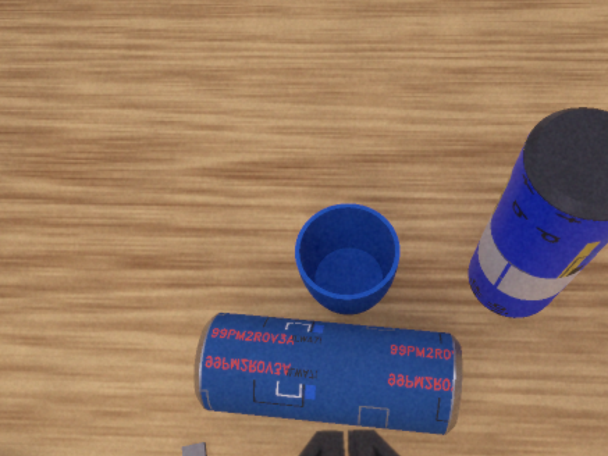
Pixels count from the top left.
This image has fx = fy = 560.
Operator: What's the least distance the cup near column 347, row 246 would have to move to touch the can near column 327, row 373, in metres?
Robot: 0.008
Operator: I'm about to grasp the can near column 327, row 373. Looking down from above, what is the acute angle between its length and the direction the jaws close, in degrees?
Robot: 7
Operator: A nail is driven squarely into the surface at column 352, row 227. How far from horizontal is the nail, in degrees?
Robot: 6
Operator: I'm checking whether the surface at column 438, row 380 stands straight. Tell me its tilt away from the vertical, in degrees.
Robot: 80
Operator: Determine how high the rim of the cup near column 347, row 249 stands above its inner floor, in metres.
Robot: 0.043
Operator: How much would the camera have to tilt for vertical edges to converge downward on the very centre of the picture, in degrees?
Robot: 27
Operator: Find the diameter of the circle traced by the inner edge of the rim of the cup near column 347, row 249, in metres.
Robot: 0.052
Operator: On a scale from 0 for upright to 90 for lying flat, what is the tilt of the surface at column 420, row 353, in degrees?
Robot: 71
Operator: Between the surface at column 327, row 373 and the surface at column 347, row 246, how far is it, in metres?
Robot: 0.100
